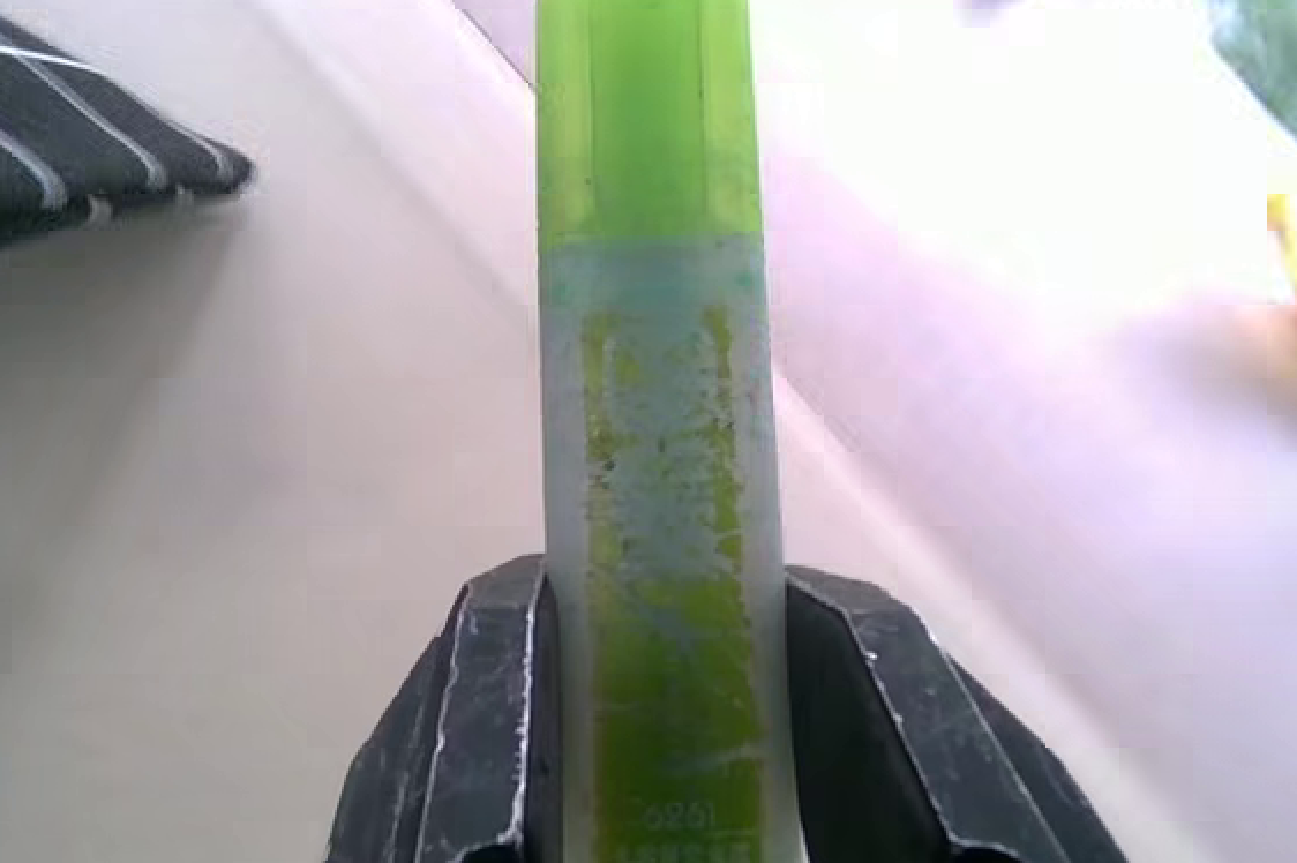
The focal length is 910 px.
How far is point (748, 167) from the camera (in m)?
0.09
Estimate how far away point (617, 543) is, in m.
0.09
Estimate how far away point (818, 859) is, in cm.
7.9
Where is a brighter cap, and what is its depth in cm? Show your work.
Location: (645, 95)
Edge pixels: (538, 109), (750, 97)
Size in pixels = √((750 - 538)² + (109 - 97)²) = 212 px
Real size ≈ 2.2 cm
Depth = focal length × real size / size in pixels = 910 × 2.2 / 212 = 9.4 cm
